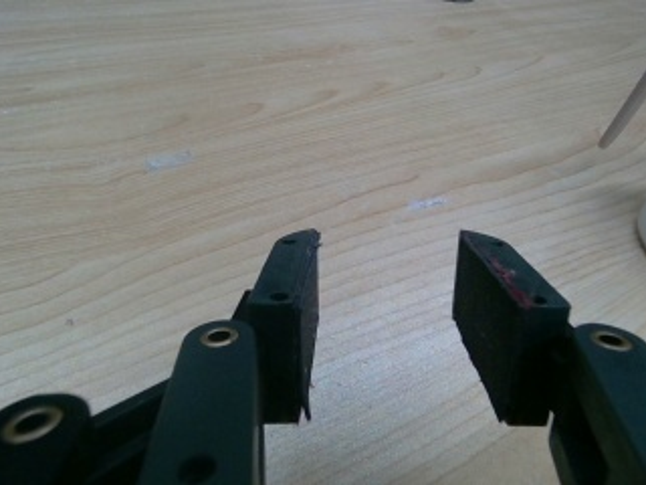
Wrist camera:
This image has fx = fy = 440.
**Question:** Between the spot at (241, 338) and the spot at (630, 271), which is at greater depth?
A) the spot at (241, 338) B) the spot at (630, 271)
**Answer:** B) the spot at (630, 271)

**Question:** Measure the straight-line distance from the spot at (630, 271) to the spot at (118, 192).
A) 13.7 centimeters B) 22.4 centimeters C) 60.2 centimeters D) 36.7 centimeters
**Answer:** B) 22.4 centimeters

**Question:** Does the camera see the spot at (118, 192) from a shorter distance than the spot at (69, 360)?
A) No B) Yes
**Answer:** A) No

**Question:** Range to the spot at (546, 190)?
A) 36.0 centimeters B) 21.4 centimeters
**Answer:** B) 21.4 centimeters

**Question:** please estimate depth for the spot at (196, 304)
A) 48.7 centimeters B) 15.8 centimeters C) 27.8 centimeters D) 85.4 centimeters
**Answer:** B) 15.8 centimeters

